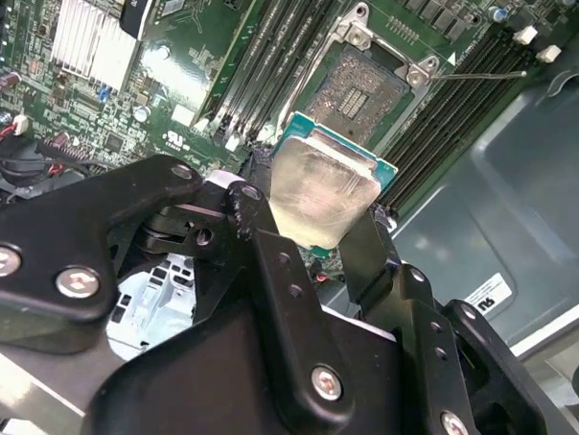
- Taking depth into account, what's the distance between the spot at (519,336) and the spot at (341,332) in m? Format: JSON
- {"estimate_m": 0.132}
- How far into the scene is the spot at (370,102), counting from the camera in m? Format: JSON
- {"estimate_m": 0.253}
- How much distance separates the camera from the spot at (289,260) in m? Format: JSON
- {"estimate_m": 0.087}
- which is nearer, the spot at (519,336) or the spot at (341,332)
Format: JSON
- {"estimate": "spot at (341,332)"}
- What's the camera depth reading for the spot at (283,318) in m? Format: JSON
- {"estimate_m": 0.070}
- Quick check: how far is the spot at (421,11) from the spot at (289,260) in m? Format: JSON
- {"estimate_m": 0.204}
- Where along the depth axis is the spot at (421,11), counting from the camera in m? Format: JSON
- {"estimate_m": 0.222}
